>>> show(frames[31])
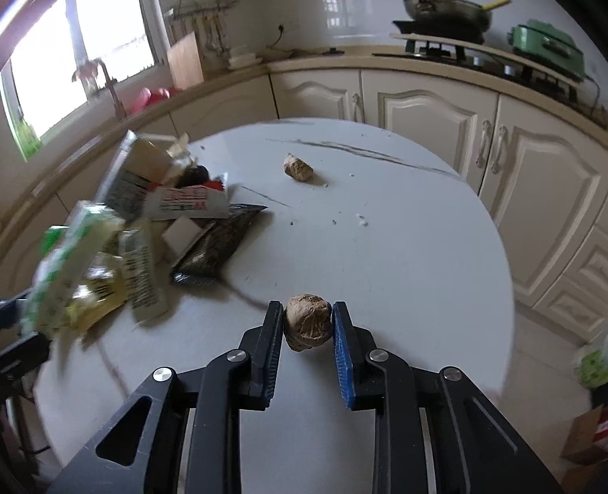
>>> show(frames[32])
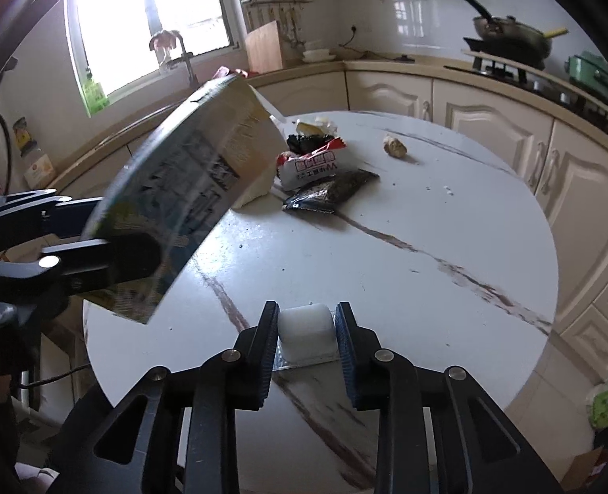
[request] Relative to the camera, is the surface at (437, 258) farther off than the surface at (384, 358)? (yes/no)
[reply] yes
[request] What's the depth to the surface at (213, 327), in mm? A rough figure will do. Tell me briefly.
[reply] 146 millimetres from the camera.
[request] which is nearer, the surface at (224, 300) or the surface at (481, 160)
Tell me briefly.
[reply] The surface at (224, 300), by the look of it.
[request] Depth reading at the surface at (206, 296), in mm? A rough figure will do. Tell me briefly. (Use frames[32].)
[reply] The depth is 165 millimetres.
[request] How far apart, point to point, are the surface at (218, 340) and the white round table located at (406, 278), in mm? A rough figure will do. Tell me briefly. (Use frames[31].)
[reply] roughly 125 millimetres
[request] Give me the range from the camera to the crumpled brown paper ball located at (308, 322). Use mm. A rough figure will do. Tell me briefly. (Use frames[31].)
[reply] It's roughly 107 millimetres from the lens.
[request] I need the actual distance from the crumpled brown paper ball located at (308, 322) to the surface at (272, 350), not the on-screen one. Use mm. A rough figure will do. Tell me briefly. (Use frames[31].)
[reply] About 29 millimetres, straight-line.
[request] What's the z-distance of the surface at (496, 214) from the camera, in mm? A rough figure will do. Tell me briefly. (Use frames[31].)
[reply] The depth is 592 millimetres.
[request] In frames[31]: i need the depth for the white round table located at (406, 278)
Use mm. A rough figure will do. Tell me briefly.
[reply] That's 147 millimetres.
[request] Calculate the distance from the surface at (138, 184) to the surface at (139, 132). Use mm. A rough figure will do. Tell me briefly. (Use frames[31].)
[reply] It comes to 579 millimetres.
